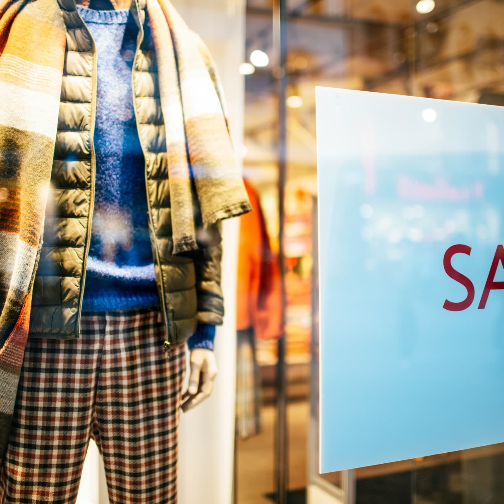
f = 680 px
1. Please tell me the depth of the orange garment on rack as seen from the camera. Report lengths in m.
2.36 meters
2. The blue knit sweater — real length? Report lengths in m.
0.65 meters
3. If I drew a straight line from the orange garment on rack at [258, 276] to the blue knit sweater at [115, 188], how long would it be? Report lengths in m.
0.97 meters
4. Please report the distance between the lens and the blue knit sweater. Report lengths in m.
1.47 meters
